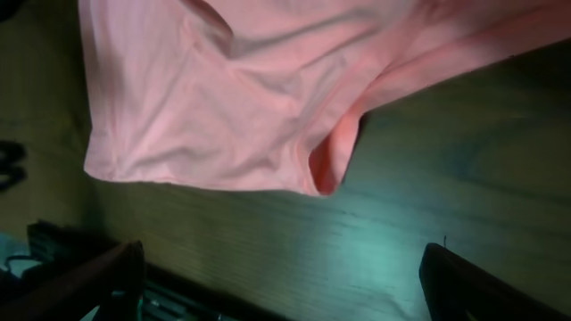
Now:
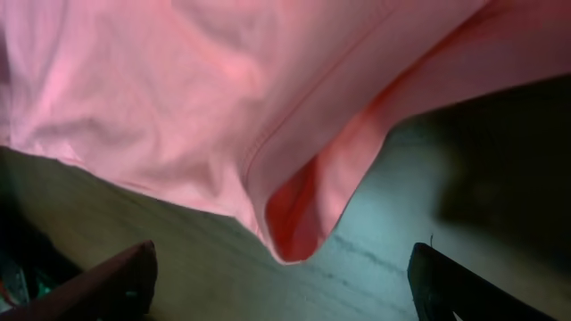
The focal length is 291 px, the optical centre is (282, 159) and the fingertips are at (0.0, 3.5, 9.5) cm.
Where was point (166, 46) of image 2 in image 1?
[239, 97]
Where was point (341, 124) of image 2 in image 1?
[338, 122]
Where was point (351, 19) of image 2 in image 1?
[337, 75]
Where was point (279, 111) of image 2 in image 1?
[308, 120]
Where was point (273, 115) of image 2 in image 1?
[305, 123]
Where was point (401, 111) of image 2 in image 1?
[365, 107]
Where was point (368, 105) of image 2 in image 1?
[349, 109]
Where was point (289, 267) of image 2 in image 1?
[323, 200]
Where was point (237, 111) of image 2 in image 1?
[284, 124]
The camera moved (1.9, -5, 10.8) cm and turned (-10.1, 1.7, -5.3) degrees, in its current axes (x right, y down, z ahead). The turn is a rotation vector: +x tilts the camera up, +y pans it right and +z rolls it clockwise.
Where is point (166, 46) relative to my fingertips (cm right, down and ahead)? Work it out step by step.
In image 1: (239, 97)
Lens distortion: small
With the camera's turn undone = (239, 97) rotated by (10.1, -1.7, 5.3) degrees = (236, 36)
Disparity in x = 236 − 166 = 70 px
Pixels from centre = 236 − 282 = -46 px
Depth = (focal length × move right − pixels from centre × move ahead) ÷ disparity = (291 × 1.9 − (-46) × 10.8) ÷ 70 = (552.9 − (-496.8)) ÷ 70 = 1049.7 ÷ 70 = 15.0 cm
Right of the camera = (x − centre x) × depth ÷ focal length = (166 − 282) × 15.0 ÷ 291 = -6.0 cm
Down from the camera = (y − centre y) × depth ÷ focal length = (46 − 159) × 15.0 ÷ 291 = -5.8 cm
From the fingertips = (right, down, depth) − fingertips = (-6.0, -5.8, 15.0) − (0.0, 3.5, 9.5) = (-6.0, -9.3, 5.5) cm
Between the fingers? no
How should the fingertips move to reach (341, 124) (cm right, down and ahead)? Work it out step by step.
In image 1: (338, 122)
Lens distortion: small
With the camera's turn undone = (338, 122) rotated by (10.1, -1.7, 5.3) degrees = (337, 74)
Disparity in y = 74 − 124 = -50 px
Pixels from centre = 74 − 159 = -85 px
Depth = (focal length × move down − pixels from centre × move ahead) ÷ disparity = (291 × (-5) − (-85) × 10.8) ÷ (-50) = (-1455 − (-918)) ÷ (-50) = -537 ÷ (-50) = 10.7 cm
Right of the camera = (x − centre x) × depth ÷ focal length = (341 − 282) × 10.7 ÷ 291 = 2.2 cm
Down from the camera = (y − centre y) × depth ÷ focal length = (124 − 159) × 10.7 ÷ 291 = -1.3 cm
From the fingertips = (right, down, depth) − fingertips = (2.2, -1.3, 10.7) − (0.0, 3.5, 9.5) = (2.2, -4.8, 1.2) cm
Between the fingers? no
